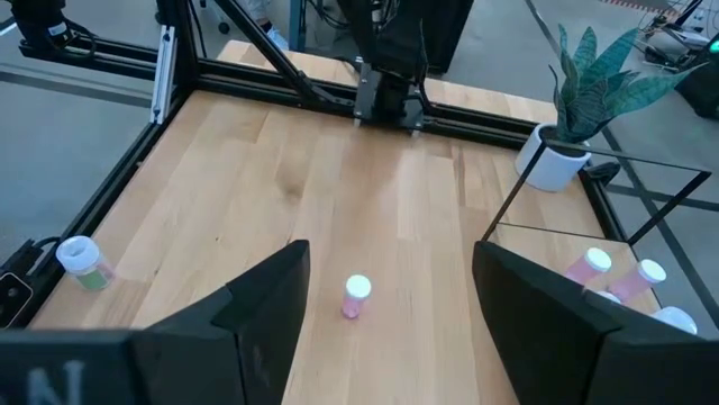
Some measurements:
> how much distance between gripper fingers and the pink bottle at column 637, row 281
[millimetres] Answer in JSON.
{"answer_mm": 442}
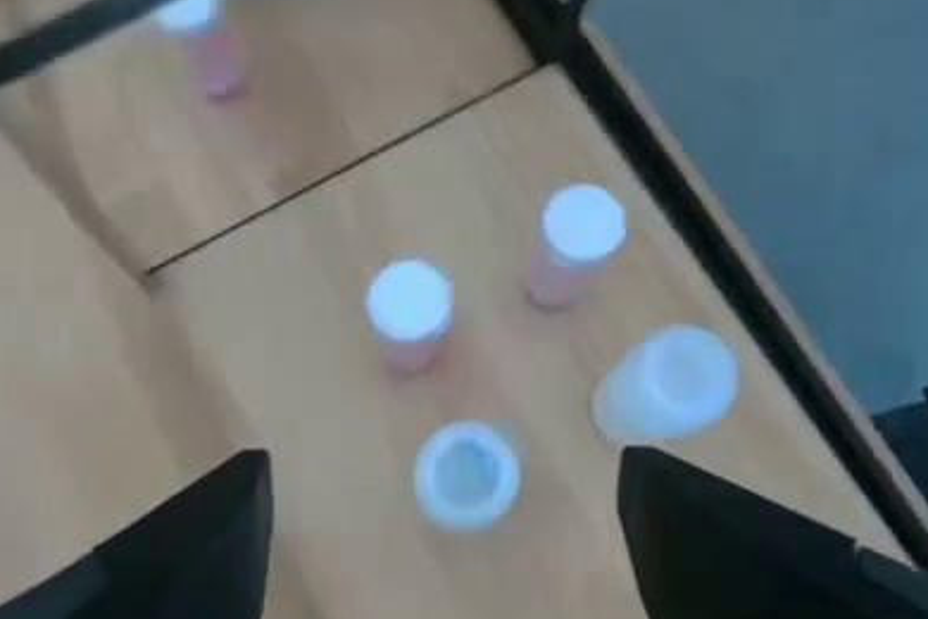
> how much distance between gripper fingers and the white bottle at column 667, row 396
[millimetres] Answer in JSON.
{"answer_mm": 156}
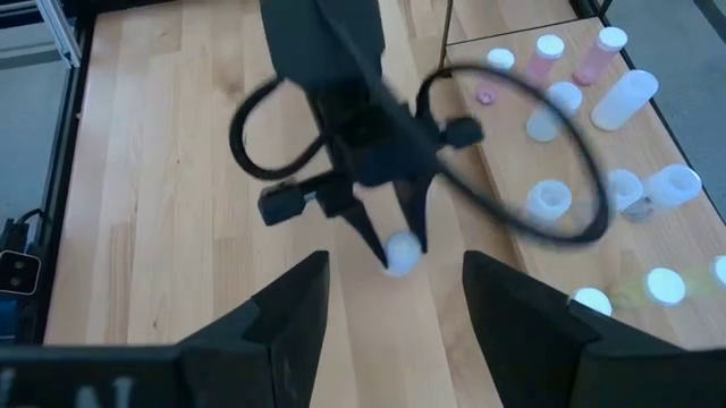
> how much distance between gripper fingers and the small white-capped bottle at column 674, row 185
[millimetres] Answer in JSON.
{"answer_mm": 324}
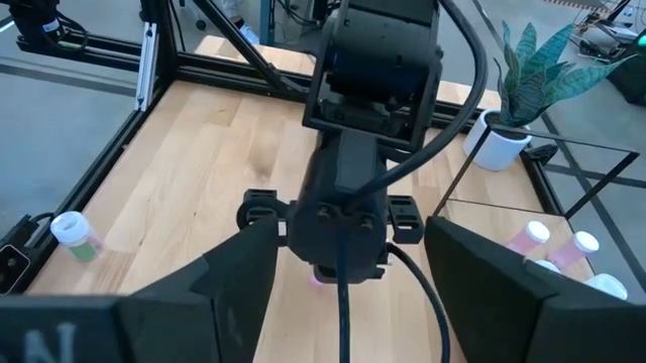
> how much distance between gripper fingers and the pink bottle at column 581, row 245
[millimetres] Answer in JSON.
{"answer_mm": 437}
